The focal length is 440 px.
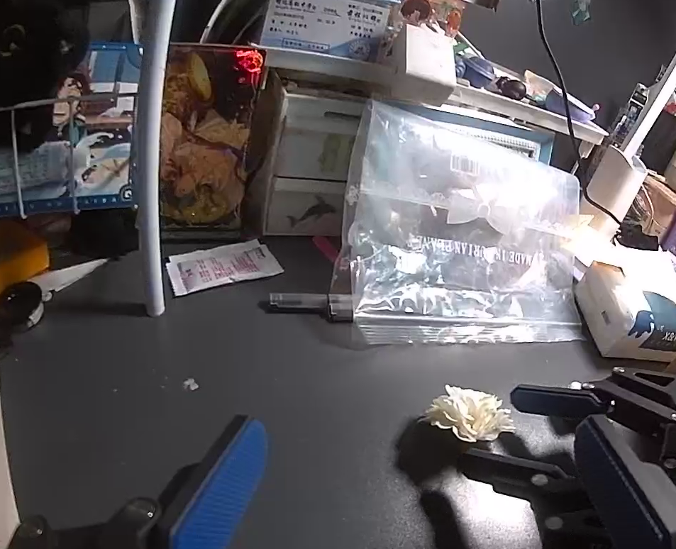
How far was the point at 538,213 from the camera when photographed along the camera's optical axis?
13.65 inches

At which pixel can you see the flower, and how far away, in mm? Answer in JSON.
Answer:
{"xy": [470, 414], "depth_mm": 219}

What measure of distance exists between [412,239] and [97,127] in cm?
23.0

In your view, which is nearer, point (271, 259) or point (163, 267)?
point (163, 267)

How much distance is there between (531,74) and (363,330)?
1.192ft

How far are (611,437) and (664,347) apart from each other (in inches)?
12.50

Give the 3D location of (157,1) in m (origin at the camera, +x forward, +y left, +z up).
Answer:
(0.162, 0.091, 0.127)

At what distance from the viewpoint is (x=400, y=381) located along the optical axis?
0.270 meters

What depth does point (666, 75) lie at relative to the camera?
1.166ft

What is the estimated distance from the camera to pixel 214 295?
0.992 feet

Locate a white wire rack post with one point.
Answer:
[152,103]

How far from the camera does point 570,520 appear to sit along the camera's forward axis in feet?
0.448

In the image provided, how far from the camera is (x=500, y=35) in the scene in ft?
1.510

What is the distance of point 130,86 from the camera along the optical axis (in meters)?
0.238

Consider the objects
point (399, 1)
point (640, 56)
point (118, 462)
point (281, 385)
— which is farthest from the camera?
point (640, 56)

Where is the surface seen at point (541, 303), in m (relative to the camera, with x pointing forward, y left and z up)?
(0.345, -0.174, -0.024)

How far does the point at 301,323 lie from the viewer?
29.6 cm

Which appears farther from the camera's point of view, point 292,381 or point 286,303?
point 286,303

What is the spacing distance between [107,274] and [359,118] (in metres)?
0.226
